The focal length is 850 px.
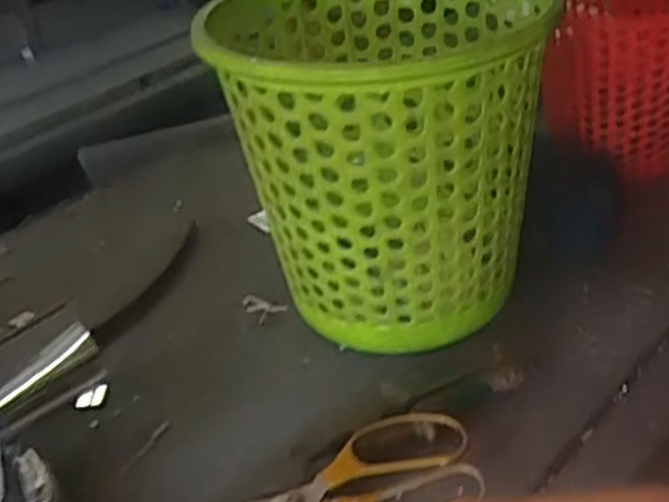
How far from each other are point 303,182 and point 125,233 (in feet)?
1.245

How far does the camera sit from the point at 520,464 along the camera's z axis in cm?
54.9

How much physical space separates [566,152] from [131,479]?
19.34 inches

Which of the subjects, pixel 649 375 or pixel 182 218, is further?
pixel 182 218

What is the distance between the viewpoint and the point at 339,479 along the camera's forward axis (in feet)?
1.761

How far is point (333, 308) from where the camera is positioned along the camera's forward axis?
633 millimetres

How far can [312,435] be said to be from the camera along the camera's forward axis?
58.9cm

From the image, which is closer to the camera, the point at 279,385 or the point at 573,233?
the point at 279,385

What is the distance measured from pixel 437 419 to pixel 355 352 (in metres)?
0.116

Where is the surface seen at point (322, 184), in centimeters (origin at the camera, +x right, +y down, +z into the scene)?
(-0.7, -4.3, 55.1)

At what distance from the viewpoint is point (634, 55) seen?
0.729m

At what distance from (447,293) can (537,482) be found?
145 mm

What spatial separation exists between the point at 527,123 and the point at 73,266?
1.600 feet

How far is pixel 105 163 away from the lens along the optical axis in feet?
3.317

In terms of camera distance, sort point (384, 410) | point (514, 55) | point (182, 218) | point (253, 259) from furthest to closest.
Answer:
point (182, 218) > point (253, 259) > point (384, 410) > point (514, 55)

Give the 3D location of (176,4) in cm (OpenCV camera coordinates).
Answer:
(-26.5, -41.5, 144.9)

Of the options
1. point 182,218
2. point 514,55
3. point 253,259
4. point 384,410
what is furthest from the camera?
point 182,218

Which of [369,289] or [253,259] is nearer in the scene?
[369,289]

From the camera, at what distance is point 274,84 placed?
0.502 m

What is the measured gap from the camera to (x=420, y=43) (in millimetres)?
718

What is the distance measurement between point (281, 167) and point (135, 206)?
40.5 cm

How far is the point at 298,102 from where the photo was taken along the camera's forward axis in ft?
1.667

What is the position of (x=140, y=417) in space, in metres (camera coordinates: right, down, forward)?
(-0.141, 0.122, 0.626)
